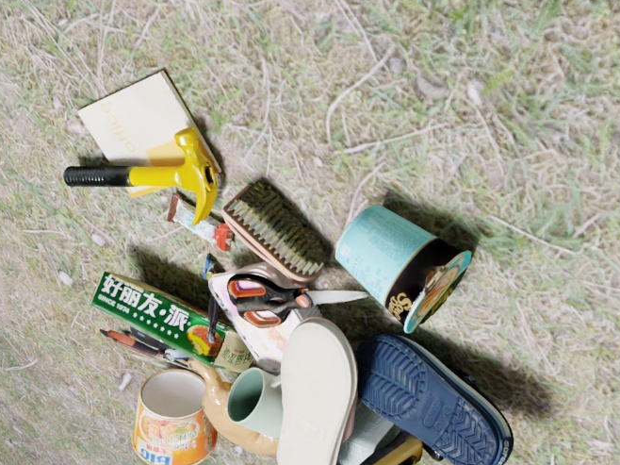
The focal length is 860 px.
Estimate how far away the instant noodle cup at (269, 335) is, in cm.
118.1
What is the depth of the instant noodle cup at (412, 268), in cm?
95.4
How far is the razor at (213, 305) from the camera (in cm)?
121.3
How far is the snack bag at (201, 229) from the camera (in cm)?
118.3
